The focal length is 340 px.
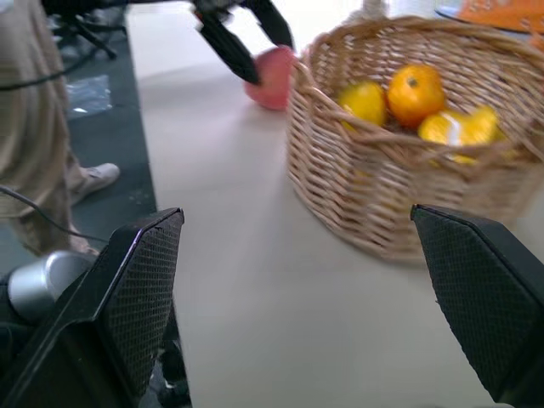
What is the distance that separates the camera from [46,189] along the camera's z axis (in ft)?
2.787

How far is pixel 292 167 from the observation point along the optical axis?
0.270 m

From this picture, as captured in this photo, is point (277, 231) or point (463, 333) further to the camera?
point (277, 231)

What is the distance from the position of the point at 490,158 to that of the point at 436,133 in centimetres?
10.3

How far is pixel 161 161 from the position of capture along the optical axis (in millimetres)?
315

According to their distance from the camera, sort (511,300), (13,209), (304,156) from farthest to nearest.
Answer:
(13,209)
(304,156)
(511,300)

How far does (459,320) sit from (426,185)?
0.122 metres

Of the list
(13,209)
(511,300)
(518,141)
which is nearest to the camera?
(511,300)

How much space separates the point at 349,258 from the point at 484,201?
0.298 feet

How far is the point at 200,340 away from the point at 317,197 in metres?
0.125

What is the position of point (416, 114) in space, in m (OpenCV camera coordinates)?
(0.128, -0.077, 0.288)

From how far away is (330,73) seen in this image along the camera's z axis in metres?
0.298

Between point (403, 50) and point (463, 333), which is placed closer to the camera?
point (463, 333)

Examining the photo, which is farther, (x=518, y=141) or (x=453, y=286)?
(x=518, y=141)

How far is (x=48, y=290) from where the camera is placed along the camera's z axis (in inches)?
13.84

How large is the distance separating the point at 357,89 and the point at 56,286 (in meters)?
0.368

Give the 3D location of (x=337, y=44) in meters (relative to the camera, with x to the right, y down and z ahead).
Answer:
(0.061, -0.138, 0.291)

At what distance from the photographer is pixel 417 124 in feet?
0.967

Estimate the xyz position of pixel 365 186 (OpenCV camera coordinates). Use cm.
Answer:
(6.0, -1.0, 20.6)

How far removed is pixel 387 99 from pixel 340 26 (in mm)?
76

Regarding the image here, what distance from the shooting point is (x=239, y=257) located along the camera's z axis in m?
0.239

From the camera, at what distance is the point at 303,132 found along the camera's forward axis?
0.234 metres

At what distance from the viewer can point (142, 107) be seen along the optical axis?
0.384 meters
